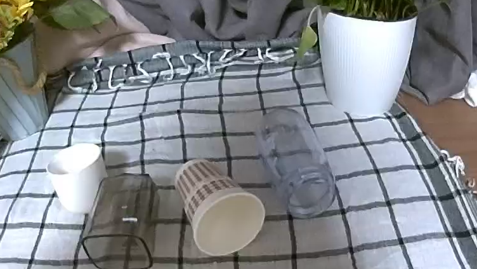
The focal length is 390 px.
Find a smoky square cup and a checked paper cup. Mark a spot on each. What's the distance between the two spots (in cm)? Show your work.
Smoky square cup: at (121, 221), depth ≈ 37.1 cm
Checked paper cup: at (218, 205), depth ≈ 35.3 cm
Offset across the image ≈ 9.5 cm
Depth offset = 37.1 - 35.3 = 1.8 cm
Total distance = sqrt(offset across the image^2 + depth offset^2) = sqrt(9.5^2 + 1.8^2) = 9.7 cm
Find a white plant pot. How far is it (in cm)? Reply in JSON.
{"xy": [367, 51], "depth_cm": 44.7}
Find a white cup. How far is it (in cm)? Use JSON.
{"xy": [77, 175], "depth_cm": 41.1}
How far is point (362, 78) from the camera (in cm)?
48.4
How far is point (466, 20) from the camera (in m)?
0.43
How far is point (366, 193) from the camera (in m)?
0.42
